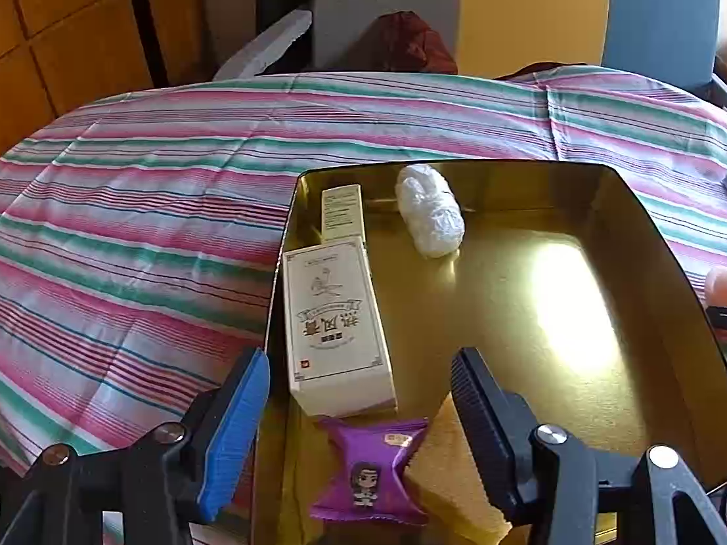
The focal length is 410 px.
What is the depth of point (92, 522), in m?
0.055
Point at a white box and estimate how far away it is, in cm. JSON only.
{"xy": [340, 373], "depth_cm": 19.3}
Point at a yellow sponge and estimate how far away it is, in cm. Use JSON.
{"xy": [442, 477], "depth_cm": 16.6}
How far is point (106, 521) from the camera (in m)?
0.176
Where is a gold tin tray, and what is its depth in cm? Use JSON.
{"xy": [581, 311], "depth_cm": 27.0}
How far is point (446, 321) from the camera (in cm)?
27.5
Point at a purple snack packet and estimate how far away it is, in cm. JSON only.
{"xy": [366, 492], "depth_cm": 16.9}
